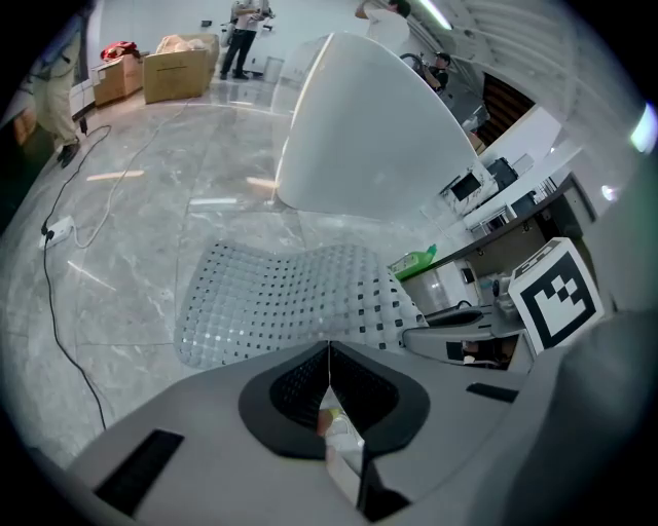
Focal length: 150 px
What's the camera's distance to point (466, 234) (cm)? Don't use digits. one hundred eighty-five centimetres
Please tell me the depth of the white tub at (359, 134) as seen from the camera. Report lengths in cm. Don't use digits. thirty-five centimetres
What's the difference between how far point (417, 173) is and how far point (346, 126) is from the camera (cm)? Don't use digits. twenty centimetres
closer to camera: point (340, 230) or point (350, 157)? point (350, 157)
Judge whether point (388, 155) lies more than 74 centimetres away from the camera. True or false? false
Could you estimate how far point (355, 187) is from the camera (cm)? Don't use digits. fifty-five centimetres
